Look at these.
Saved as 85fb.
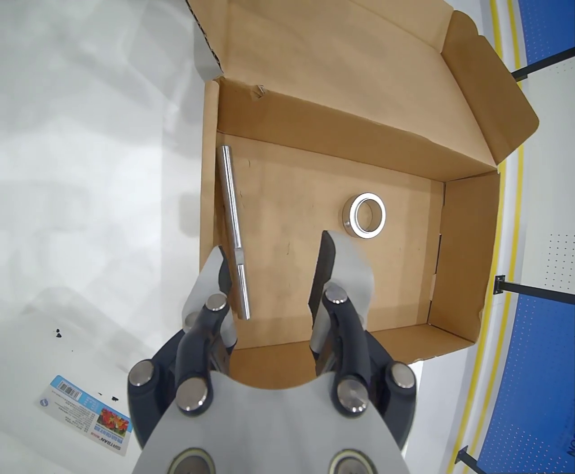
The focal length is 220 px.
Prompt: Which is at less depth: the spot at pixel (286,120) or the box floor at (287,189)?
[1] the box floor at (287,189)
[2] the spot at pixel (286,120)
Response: 2

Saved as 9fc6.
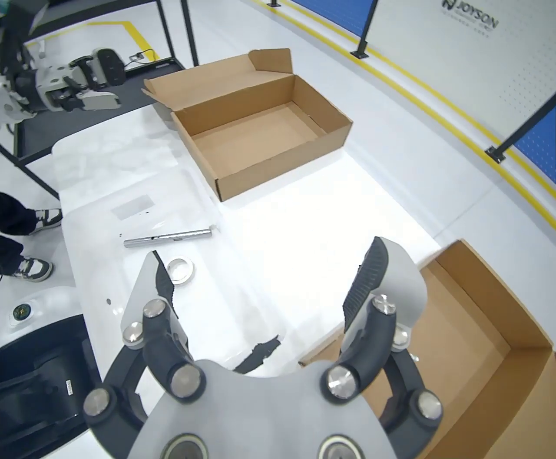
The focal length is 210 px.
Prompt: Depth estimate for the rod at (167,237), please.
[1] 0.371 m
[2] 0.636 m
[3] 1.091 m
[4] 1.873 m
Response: 1

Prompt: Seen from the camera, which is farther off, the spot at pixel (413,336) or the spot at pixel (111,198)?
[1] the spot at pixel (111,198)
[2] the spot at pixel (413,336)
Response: 1

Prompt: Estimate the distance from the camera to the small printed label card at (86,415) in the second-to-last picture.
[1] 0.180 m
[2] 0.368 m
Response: 1

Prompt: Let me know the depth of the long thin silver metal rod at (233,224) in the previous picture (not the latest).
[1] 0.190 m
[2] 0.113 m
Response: 1

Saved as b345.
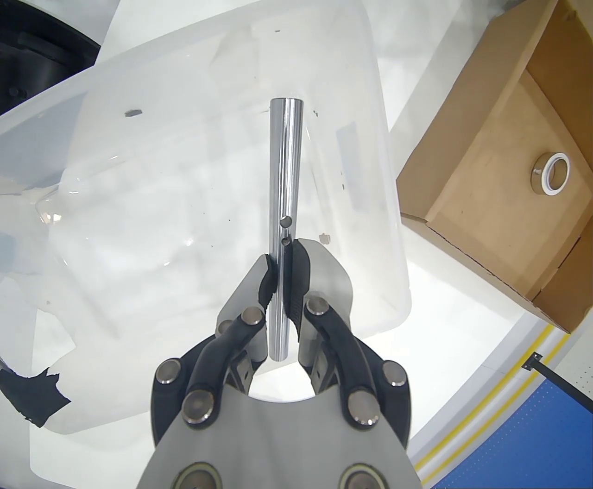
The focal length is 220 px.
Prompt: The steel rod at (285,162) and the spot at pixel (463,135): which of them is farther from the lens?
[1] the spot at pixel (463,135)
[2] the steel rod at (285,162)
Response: 1

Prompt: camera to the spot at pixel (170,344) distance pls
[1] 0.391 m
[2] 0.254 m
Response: 2

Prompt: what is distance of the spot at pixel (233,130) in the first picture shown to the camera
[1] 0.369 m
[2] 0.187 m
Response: 2

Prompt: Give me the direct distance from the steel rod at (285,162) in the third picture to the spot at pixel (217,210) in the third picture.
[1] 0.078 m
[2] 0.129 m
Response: 2

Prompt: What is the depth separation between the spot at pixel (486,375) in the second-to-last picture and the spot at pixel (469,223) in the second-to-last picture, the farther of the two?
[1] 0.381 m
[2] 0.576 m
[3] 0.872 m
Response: 3

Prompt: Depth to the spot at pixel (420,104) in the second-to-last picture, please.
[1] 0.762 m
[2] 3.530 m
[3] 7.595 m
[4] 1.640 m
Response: 4

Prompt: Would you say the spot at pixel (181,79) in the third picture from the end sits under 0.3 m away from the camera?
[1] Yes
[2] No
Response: 1

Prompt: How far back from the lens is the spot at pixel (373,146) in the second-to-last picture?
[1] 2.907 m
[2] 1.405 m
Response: 2

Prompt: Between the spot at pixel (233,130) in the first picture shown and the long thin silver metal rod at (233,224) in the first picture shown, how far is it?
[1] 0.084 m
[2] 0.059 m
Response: 1

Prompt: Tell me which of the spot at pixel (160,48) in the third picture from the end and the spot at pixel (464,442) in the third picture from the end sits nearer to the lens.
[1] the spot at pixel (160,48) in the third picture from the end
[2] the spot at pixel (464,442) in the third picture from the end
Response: 1

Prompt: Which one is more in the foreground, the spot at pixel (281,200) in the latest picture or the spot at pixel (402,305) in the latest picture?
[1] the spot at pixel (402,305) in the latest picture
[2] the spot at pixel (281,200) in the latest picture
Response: 2

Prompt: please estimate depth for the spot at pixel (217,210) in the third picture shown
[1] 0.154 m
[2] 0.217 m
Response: 2

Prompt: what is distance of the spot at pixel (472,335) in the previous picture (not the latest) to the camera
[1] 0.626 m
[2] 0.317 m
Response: 2

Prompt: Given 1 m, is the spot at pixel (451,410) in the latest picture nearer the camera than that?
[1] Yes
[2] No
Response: 2

